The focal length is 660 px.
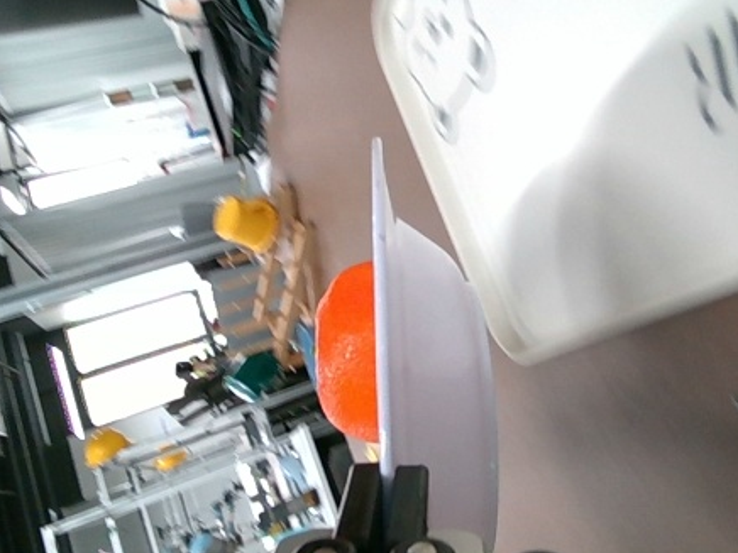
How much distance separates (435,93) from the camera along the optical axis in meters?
0.43

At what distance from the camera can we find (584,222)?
0.32m

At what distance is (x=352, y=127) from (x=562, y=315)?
0.35 m

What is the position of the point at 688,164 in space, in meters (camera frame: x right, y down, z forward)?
(0.122, -0.043, 0.239)

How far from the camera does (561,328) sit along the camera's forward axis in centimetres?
36.7

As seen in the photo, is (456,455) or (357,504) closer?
(357,504)

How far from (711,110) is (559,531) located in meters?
0.35

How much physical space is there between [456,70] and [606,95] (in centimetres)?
13.9

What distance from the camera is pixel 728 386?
0.26m

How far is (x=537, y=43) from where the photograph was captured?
30.7 centimetres

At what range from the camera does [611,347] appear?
1.079 ft

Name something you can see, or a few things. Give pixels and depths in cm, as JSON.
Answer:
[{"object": "plate", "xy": [440, 359], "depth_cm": 18.3}, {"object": "orange", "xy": [347, 349], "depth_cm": 23.7}, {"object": "tray", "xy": [686, 54], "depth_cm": 22.4}]

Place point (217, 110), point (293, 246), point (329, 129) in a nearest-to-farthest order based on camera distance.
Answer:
point (329, 129), point (293, 246), point (217, 110)

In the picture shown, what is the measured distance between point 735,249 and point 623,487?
0.597 feet

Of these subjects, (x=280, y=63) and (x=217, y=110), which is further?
(x=217, y=110)

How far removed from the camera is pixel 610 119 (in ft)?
0.90

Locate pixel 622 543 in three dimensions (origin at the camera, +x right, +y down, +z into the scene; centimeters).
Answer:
(15.1, 15.9, 37.9)

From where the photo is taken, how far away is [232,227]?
1.01 metres
